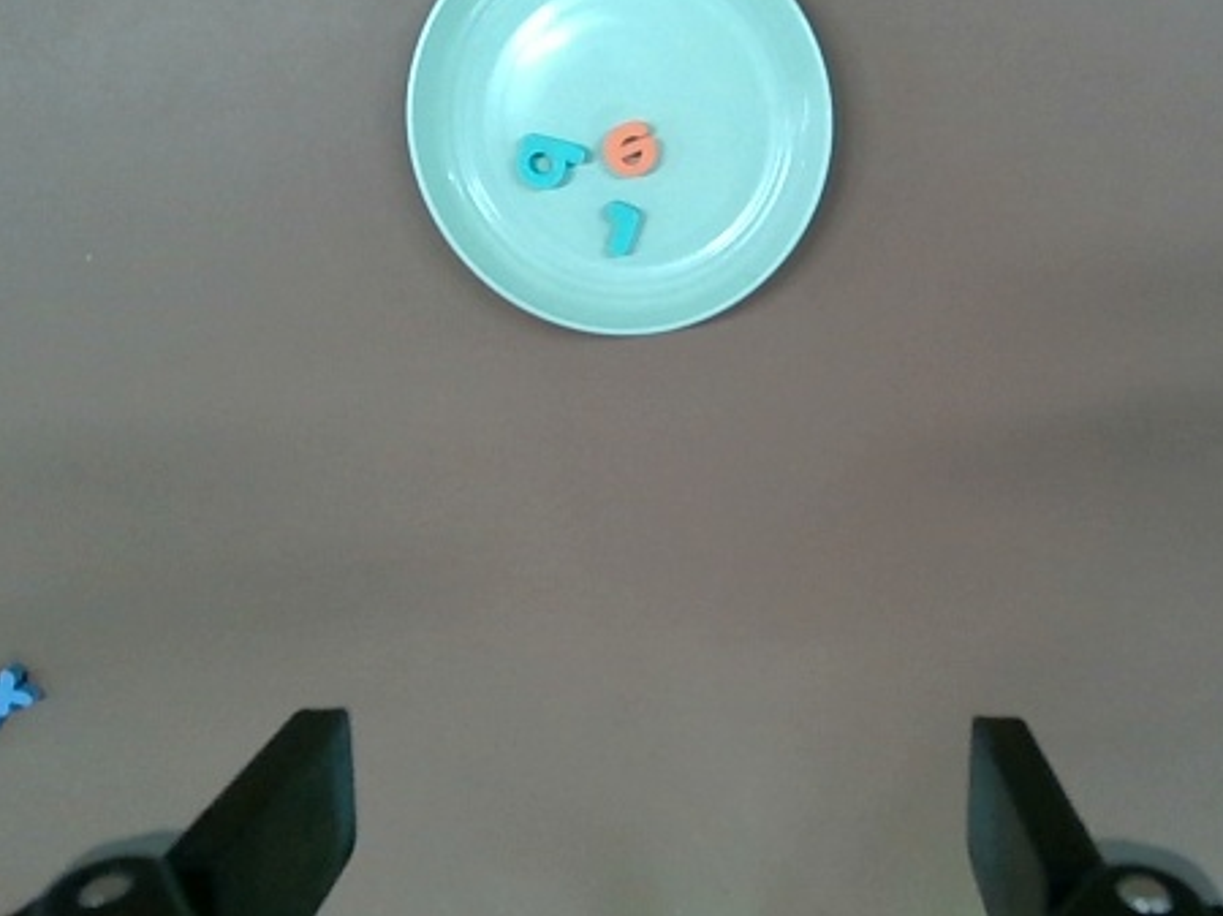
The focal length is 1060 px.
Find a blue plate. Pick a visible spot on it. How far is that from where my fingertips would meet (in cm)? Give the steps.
Where the fingertips would meet: pixel (671, 740), depth ≈ 16.4 cm
Blue plate: pixel (610, 14), depth ≈ 49.8 cm
Forward = object depth − fingertip depth = 49.8 − 16.4 = 33.4 cm
Right of the fingertips ≈ -5.1 cm
Down from the fingertips ≈ -22.2 cm
Distance = √(forward² + right² + down²) = √(33.4² + (-5.1)² + (-22.2)²) = 40.4 cm
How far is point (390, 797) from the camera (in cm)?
61.5
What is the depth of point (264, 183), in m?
0.523
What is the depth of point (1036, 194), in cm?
52.3
